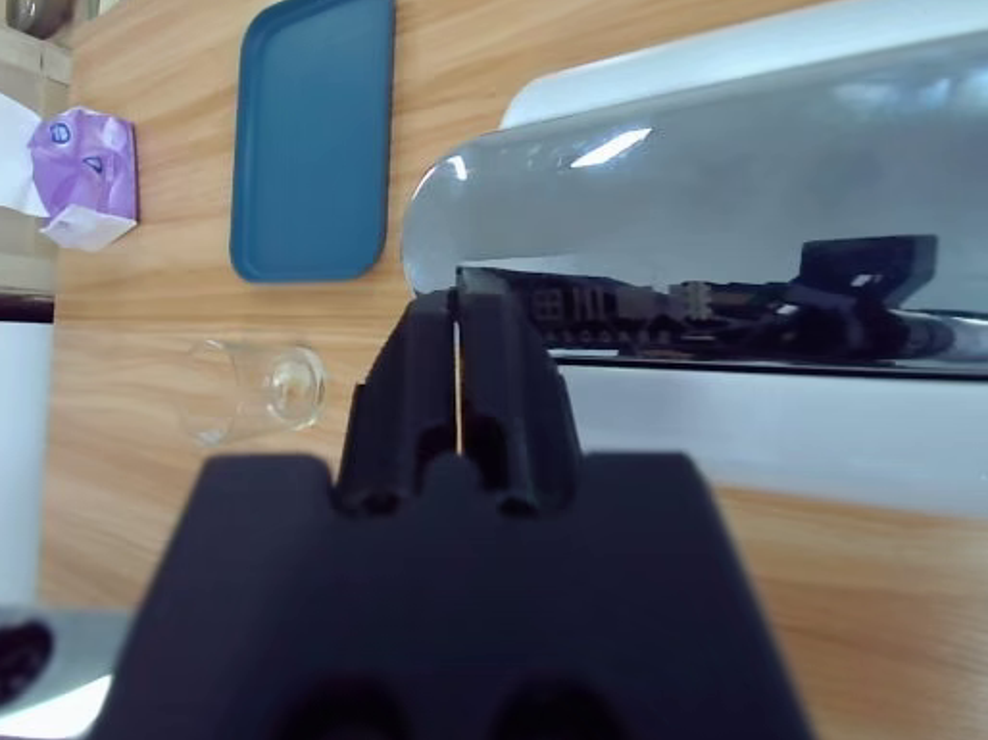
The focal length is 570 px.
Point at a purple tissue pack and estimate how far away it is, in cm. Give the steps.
Position in the image: (81, 148)
Edges: (79, 108), (89, 250)
Size in pixels = √((89 - 79)² + (250 - 108)²) = 142 px
Real size ≈ 14.9 cm
Depth = focal length × real size / size in pixels = 570 × 14.9 / 142 = 59.8 cm
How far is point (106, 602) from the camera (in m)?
0.594
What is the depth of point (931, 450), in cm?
8.4
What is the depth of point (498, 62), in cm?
37.5
